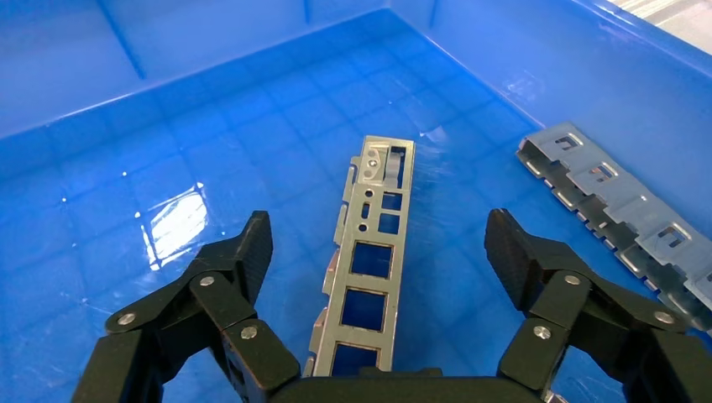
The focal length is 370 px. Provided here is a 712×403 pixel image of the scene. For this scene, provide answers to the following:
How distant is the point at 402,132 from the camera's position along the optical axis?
8.23 inches

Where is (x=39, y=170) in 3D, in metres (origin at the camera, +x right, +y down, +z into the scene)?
(-0.167, -0.019, 0.190)

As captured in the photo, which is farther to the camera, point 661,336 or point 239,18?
point 239,18

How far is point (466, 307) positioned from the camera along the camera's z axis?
0.155 meters

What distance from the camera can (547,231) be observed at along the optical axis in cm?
17.6

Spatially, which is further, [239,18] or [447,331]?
[239,18]

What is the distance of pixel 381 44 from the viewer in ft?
0.832

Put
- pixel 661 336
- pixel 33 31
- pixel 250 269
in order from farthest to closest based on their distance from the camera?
1. pixel 33 31
2. pixel 250 269
3. pixel 661 336

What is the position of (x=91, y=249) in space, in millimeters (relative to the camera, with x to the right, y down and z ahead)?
(-121, 20, 166)

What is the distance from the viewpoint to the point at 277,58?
0.243 metres

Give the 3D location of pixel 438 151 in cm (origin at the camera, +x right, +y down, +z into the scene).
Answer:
(4.5, -3.0, 20.2)

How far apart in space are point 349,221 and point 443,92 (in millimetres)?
124

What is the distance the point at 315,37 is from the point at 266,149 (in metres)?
0.107

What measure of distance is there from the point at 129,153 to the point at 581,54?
24.1 centimetres

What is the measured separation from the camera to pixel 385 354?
0.123 metres

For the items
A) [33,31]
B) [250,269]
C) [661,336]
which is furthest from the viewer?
[33,31]

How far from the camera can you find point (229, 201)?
0.593 feet

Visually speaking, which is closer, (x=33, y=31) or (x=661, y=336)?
(x=661, y=336)

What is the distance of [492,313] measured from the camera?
6.05 inches

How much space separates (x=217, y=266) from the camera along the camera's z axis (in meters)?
0.116

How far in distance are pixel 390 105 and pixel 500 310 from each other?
131 millimetres

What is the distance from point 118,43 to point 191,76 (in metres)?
0.042

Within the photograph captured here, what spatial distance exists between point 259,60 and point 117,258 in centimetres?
14.9
